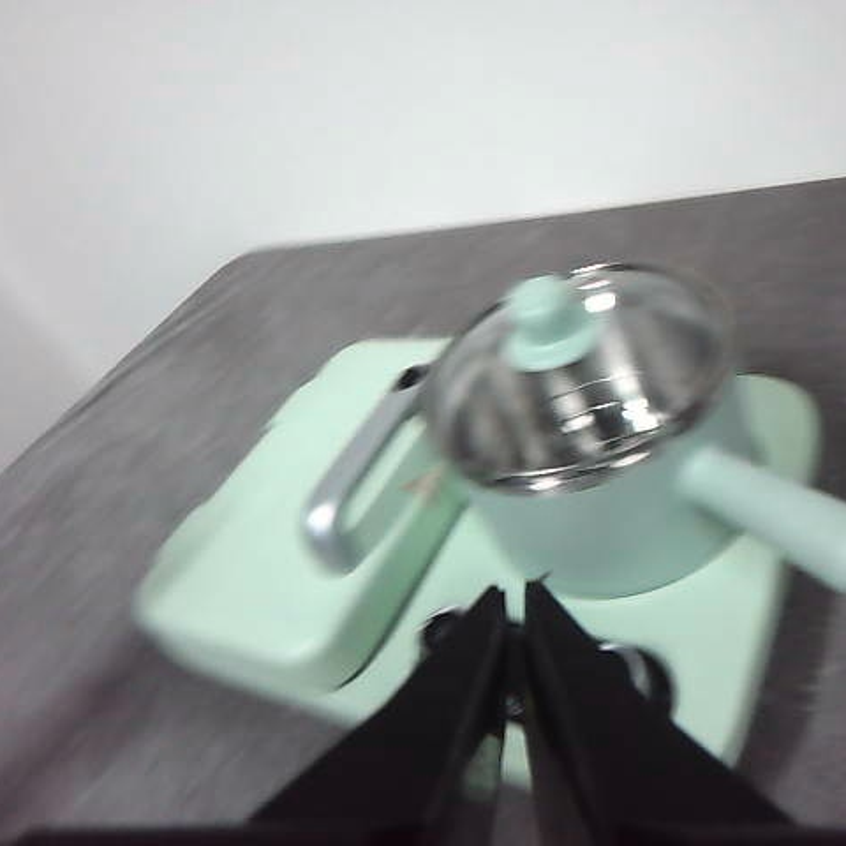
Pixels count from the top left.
Query: Someone directly behind the camera, looking where it looks, wants to face the lid. Should they turn left or right?
Result: Right
Query: If the small mint-green cylindrical steamer pot at column 612, row 467 were slid straight up to the top edge of the photo, would it still be in the left half?
Result: No
Query: Assuming x increases rightward, does the lid have a smaller x-coordinate than the image's centre pixel?
Result: No
